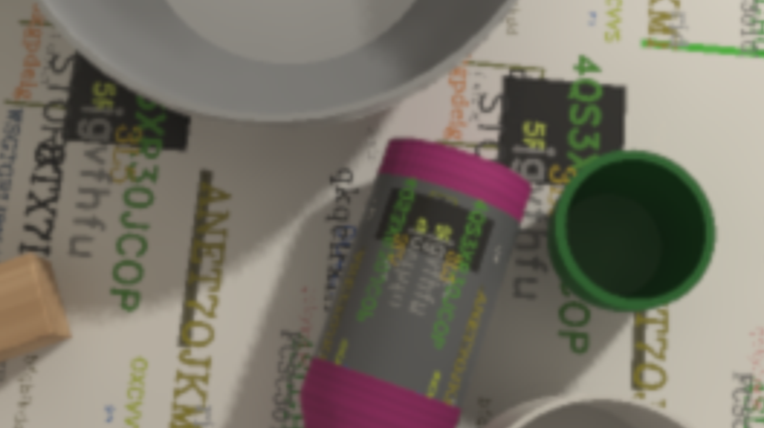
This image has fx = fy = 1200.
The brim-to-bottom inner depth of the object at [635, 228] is 2 inches.
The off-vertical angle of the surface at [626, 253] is 90 degrees.
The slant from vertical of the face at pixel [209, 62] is 47 degrees.
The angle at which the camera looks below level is 82 degrees.
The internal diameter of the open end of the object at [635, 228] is 2 inches.
